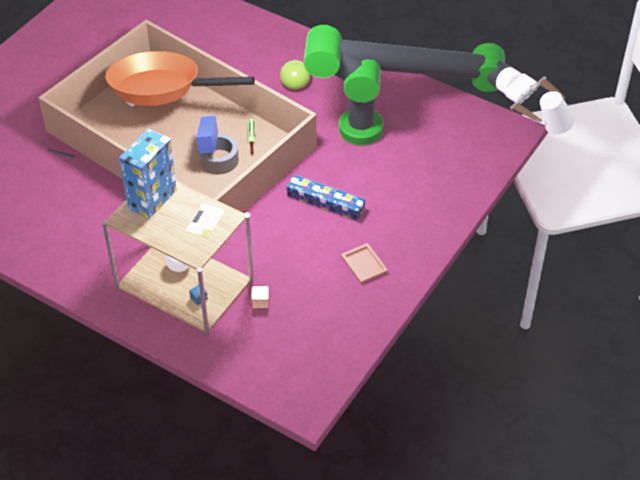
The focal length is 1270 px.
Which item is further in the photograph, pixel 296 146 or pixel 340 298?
pixel 296 146

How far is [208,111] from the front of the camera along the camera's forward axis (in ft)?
11.168

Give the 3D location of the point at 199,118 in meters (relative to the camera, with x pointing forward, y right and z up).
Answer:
(3.386, -0.322, 0.325)

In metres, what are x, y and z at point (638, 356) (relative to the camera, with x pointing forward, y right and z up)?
(3.660, 0.921, -0.337)

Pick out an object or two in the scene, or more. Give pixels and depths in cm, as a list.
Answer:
- pan [160,78]: 337.1 cm

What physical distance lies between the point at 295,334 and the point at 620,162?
1.165m

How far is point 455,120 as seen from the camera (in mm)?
3382

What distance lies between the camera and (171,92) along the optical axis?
323.4cm

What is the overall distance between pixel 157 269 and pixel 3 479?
0.821 meters

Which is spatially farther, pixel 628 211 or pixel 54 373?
pixel 54 373

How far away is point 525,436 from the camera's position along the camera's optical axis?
3486 millimetres

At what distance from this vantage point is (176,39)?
11.216 feet

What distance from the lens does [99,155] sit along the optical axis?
324.7cm

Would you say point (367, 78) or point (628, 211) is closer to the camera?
point (367, 78)

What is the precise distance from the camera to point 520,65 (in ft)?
14.708

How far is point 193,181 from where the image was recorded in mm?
3235

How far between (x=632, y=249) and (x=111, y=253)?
176.7 cm

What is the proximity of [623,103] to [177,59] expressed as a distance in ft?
4.268
